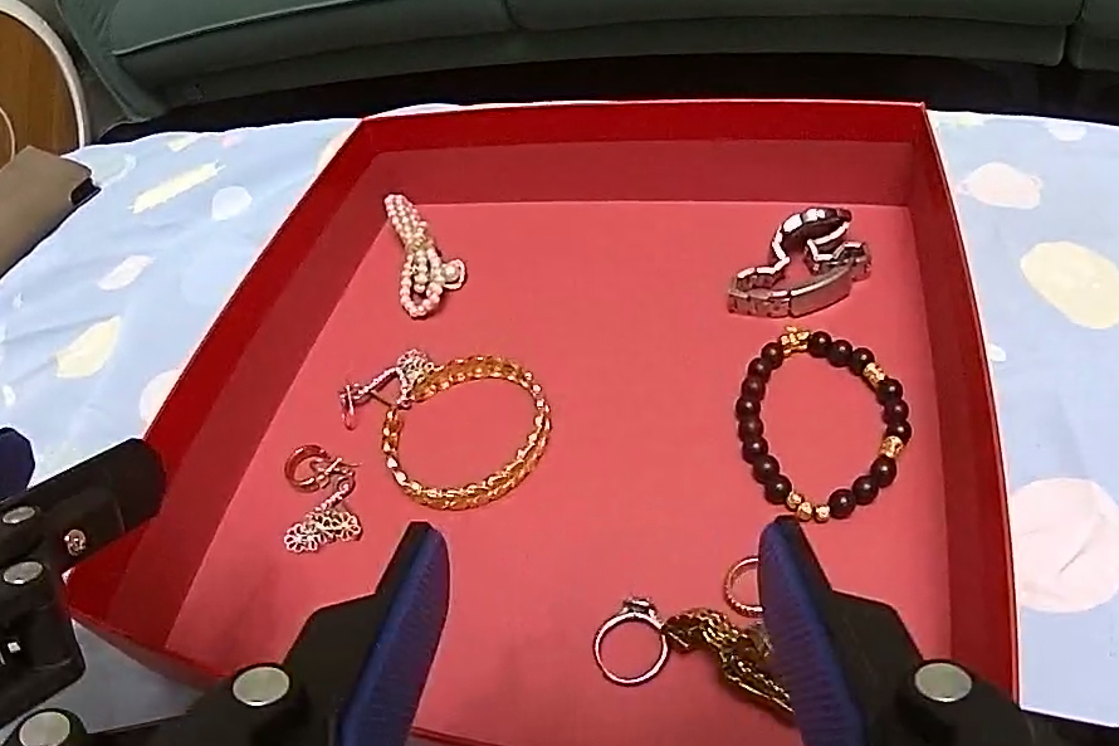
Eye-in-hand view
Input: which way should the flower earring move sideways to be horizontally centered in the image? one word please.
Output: right
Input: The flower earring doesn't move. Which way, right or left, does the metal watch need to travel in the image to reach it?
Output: left
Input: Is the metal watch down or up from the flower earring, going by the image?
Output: up
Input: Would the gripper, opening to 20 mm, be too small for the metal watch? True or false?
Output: true
